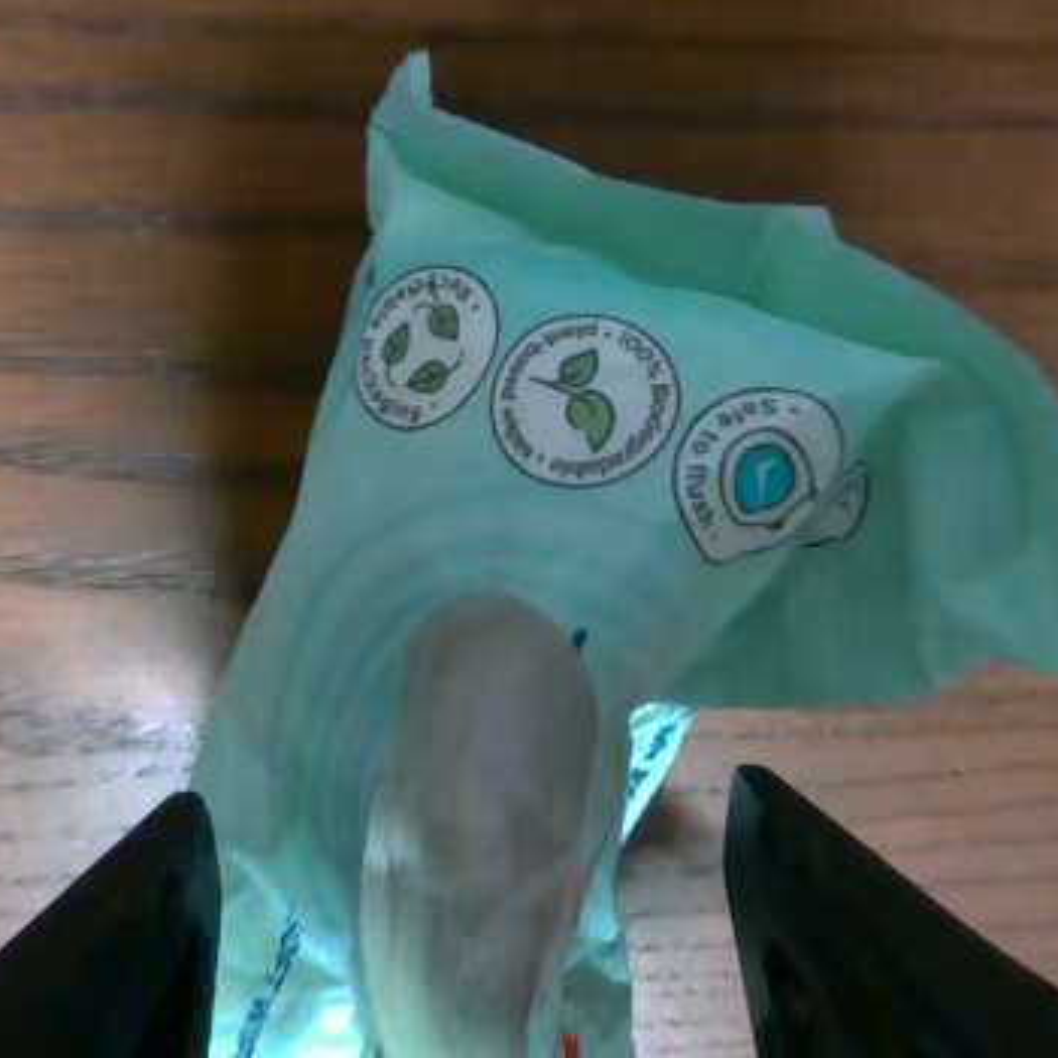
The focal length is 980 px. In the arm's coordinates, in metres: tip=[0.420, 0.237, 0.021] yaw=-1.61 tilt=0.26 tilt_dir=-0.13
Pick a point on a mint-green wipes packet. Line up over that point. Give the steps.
Mint-green wipes packet: at (702, 482)
Spot straight below the gripper: (445, 870)
Gap right in the image ≈ 0.019 m
Gap up in the image ≈ 0.040 m
Image right, in the arm's axes = (cos(yaw), sin(yaw)) = (cos(-1.61), sin(-1.61)) = (-0.039, -0.999)
Image up, in the arm's axes = (-sin(yaw), cos(yaw)) = (0.999, -0.039)
Move = gap right * image right + gap up * image up = 0.019 * (-0.039, -0.999) + 0.040 * (0.999, -0.039) = (0.039, -0.021) m
Goal = tip + move = (0.420, 0.237) + (0.039, -0.021) = (0.459, 0.216) m
Distance to move = sqrt(0.039^2 + (-0.021)^2) = 0.044 m
Already lined up (within 0.02 m)? 0.044 >= 0.02, so no
